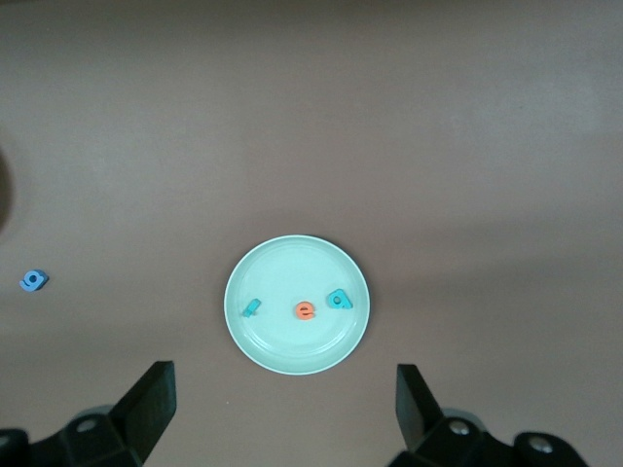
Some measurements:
The straight-line distance between point (576, 153) and the green plate at pixel (282, 263) is 0.427 m.
The distance from the camera to the green plate at pixel (282, 263) is 0.524 m.
The estimated depth of point (432, 290) from the camera is 0.533 m.
Point (448, 35) has a depth from the camera of 0.487 m.
Point (576, 153) has a depth from the camera of 0.505 m.
A straight line from point (266, 203) to point (425, 258) would be 0.235 m long.
